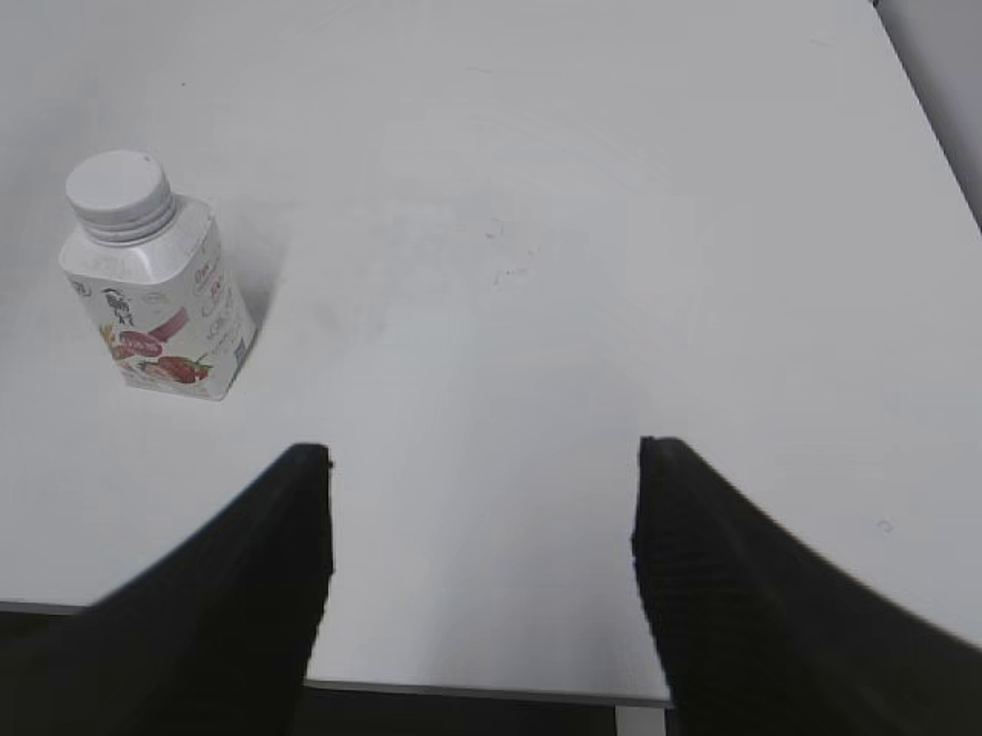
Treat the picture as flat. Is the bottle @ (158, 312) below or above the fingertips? above
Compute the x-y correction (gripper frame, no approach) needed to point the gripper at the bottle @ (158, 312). left 137 millimetres, then down 50 millimetres
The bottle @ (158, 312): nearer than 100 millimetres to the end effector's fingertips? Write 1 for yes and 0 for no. 0
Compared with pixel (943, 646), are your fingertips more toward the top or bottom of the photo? top
